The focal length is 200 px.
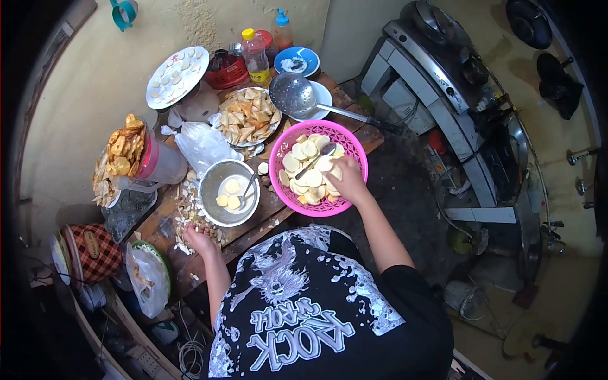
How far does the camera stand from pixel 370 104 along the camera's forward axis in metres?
1.167

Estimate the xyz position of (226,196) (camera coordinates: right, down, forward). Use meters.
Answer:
(-0.257, 0.017, 0.549)

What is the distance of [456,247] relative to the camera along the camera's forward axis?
1.361 m

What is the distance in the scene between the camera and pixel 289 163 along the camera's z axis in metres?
0.567

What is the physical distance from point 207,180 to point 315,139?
0.339 meters

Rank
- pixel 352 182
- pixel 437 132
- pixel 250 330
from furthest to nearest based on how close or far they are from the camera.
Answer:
pixel 437 132
pixel 352 182
pixel 250 330

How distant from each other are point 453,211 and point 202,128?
185.4cm

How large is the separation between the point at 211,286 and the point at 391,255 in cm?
41.4

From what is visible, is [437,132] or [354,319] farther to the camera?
[437,132]

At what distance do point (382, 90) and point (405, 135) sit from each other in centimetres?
45.8

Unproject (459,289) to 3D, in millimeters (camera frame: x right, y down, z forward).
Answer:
(1432, 958, 1296)

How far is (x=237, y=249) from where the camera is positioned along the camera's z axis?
560 millimetres

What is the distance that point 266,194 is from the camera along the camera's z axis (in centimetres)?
57.6

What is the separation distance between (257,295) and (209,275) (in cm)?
21.7

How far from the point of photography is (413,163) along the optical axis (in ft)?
4.784

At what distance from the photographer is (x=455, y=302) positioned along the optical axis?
1185mm

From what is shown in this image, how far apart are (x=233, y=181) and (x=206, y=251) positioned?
0.234m

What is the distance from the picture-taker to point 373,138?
2.037ft

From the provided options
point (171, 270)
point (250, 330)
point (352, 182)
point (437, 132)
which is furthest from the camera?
point (437, 132)

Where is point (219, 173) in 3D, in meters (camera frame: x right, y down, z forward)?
(-0.273, -0.053, 0.526)

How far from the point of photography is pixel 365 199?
1.434 feet

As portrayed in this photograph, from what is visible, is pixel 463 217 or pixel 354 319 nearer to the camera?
pixel 354 319
